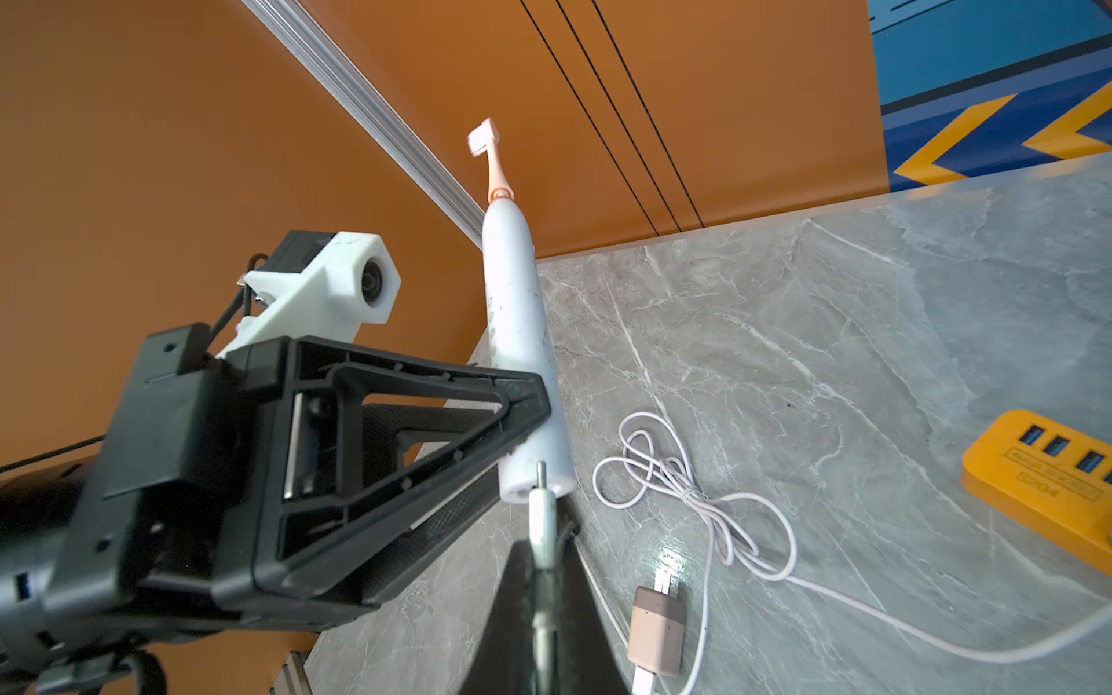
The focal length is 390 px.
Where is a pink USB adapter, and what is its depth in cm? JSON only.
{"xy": [658, 626], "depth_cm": 28.1}
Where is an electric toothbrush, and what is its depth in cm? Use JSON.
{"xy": [516, 313], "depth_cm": 15.2}
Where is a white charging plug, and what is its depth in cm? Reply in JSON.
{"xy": [543, 505], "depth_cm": 9.5}
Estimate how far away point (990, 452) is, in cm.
23.0
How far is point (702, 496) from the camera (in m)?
0.340
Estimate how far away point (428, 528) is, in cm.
13.4
